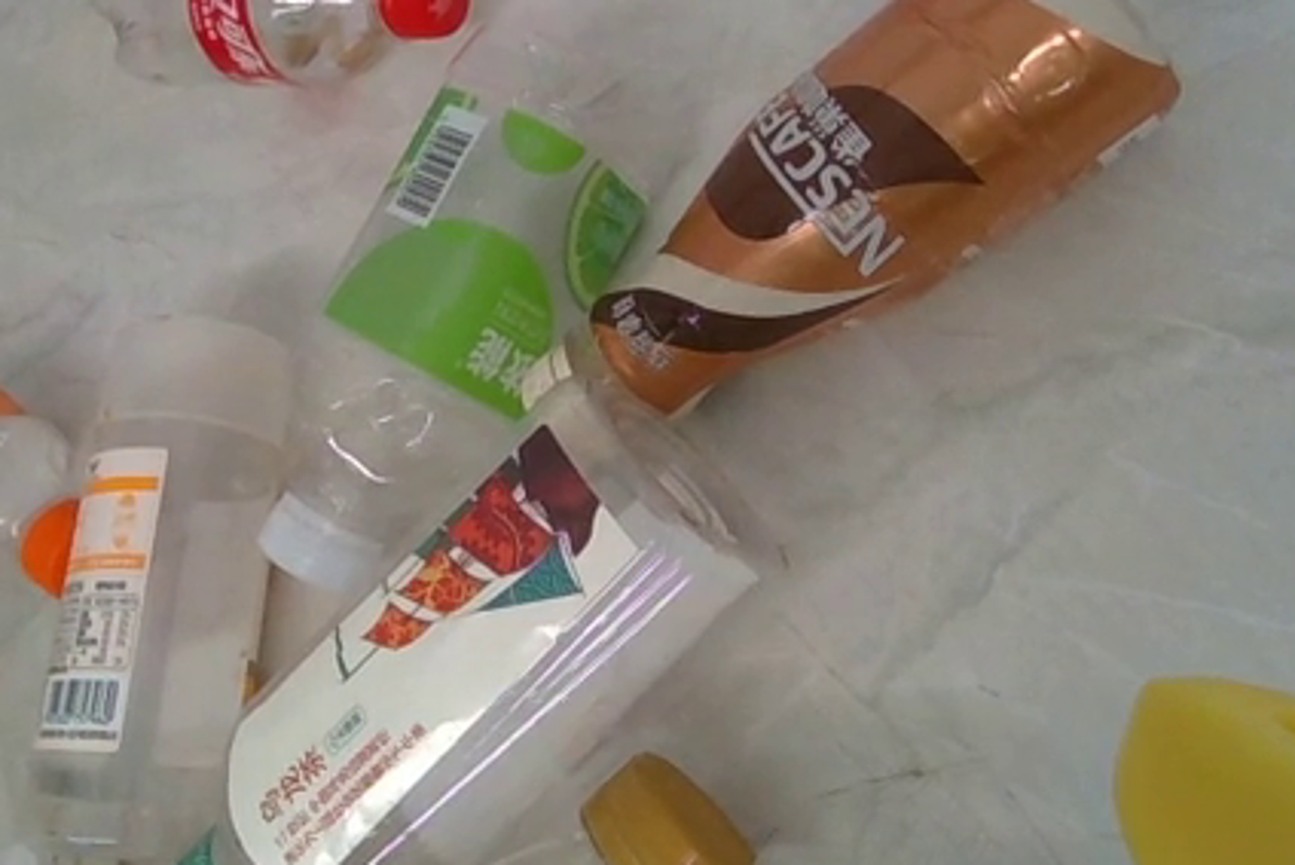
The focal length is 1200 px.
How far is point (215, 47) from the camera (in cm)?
42.3
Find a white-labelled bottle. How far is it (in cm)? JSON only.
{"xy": [450, 689], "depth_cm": 25.1}
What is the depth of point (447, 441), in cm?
31.4
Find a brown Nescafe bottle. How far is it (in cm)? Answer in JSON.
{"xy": [881, 187], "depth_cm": 25.4}
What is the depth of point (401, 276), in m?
0.31
